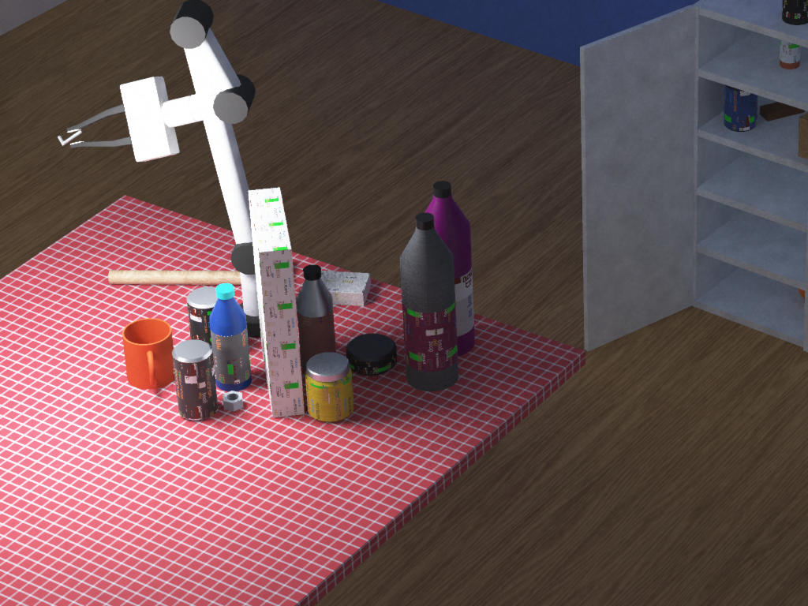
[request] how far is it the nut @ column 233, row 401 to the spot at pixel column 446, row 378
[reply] about 0.4 m
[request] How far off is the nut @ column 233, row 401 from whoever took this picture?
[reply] about 4.8 m
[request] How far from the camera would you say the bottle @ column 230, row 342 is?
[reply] about 4.8 m
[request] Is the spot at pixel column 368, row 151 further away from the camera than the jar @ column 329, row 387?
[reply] yes
